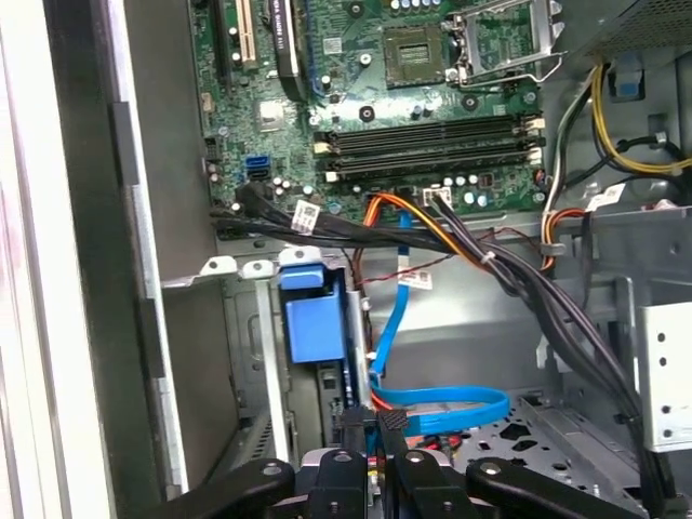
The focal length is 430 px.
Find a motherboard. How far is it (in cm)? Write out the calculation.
Position in the image: (337, 102)
Edge pixels: (200, 110), (540, 110)
Span in the image = 540 - 200 = 340 px
Actual span: about 24.9 cm
Distance from the camera = focal length * actual span / span in the image = 430 * 24.9 / 340 = 31.5 cm
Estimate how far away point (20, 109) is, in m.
0.34
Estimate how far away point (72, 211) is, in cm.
16.2
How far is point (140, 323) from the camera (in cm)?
16.7
